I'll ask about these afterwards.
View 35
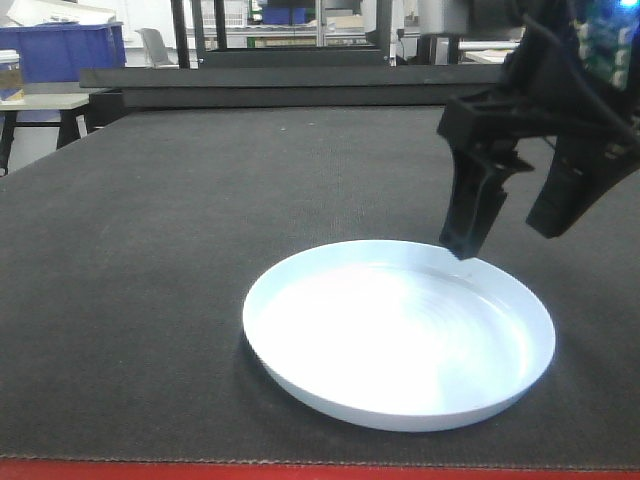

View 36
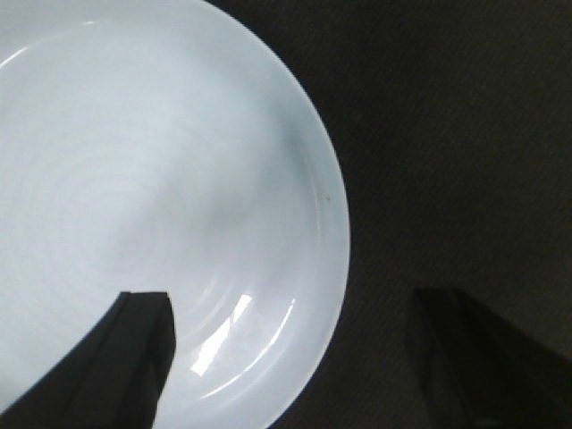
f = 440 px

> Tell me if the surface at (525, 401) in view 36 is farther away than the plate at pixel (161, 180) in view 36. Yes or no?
no
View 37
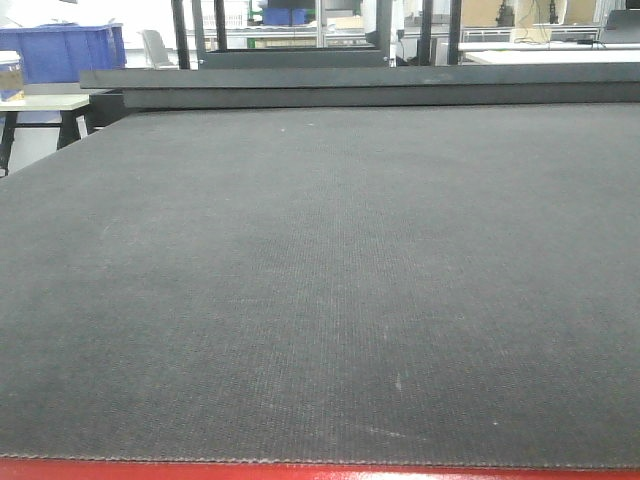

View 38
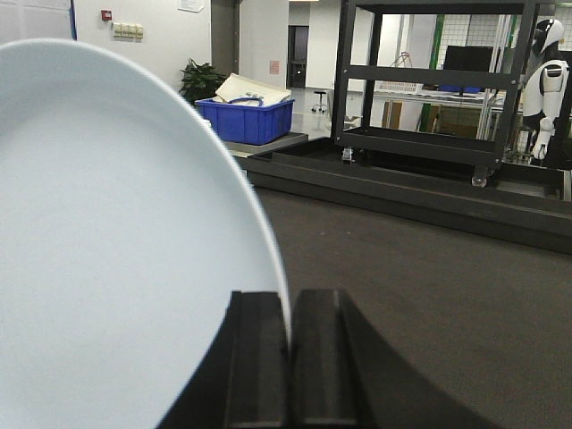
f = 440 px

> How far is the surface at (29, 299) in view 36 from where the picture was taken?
17.7 cm
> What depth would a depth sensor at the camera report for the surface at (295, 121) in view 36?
15.9 cm
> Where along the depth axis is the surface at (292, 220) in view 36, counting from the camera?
16.9 cm
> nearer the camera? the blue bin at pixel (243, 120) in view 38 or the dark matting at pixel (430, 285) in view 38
the dark matting
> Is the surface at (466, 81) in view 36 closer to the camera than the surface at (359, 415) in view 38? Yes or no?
no
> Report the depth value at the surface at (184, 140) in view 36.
16.8 cm
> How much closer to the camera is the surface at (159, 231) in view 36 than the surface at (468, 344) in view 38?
47.4 cm
